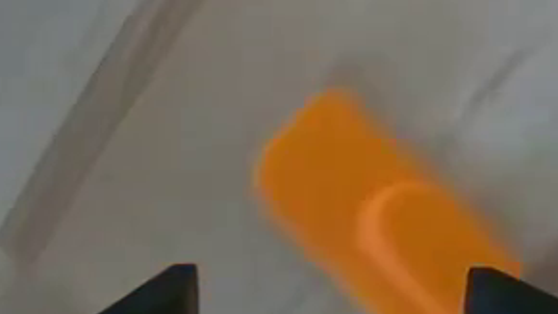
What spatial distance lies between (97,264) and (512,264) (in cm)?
9.6

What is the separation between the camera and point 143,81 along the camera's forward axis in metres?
0.142

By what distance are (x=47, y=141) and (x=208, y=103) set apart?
0.128ft

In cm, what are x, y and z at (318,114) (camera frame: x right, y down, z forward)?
(0.9, -0.9, 13.6)

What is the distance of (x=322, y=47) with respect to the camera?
139mm

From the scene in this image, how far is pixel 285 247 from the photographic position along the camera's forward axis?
0.143 m

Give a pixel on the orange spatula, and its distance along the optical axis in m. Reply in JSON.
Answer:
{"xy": [383, 222], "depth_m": 0.135}

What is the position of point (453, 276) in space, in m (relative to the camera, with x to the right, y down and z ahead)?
(0.038, 0.026, 0.136)

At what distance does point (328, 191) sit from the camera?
13.7cm

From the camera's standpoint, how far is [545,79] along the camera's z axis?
13.7cm

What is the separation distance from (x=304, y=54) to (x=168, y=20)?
31mm

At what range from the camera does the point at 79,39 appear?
14.1cm

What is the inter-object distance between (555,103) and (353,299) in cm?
6.3

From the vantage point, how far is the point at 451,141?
0.457 feet

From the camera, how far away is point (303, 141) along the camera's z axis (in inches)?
5.38
